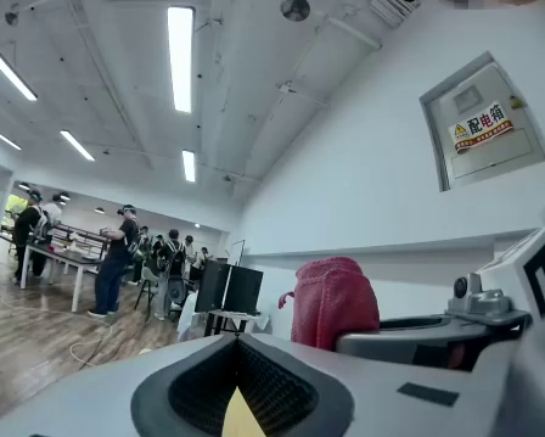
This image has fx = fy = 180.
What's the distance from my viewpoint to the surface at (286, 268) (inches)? 82.1
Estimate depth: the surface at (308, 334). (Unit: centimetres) 13.4
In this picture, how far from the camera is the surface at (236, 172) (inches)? 158.9
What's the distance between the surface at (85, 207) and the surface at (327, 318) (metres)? 6.941
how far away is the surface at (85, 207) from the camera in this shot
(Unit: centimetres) 396.1
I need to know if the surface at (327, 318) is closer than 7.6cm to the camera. No.
